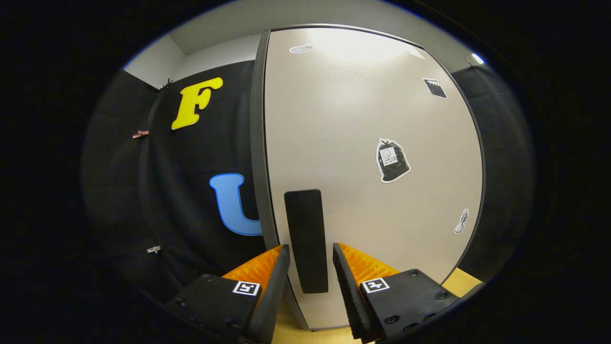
- depth from camera for the point at (363, 90)
Use mm.
- 154mm
- Along the viewing direction, how far away is the point at (355, 71), in mm?
- 153mm
- Which sits in front relative to the camera, the point at (215, 249) or the point at (272, 69)?
- the point at (272, 69)
- What distance is the point at (234, 273) from the camera at, in mm?
- 77mm
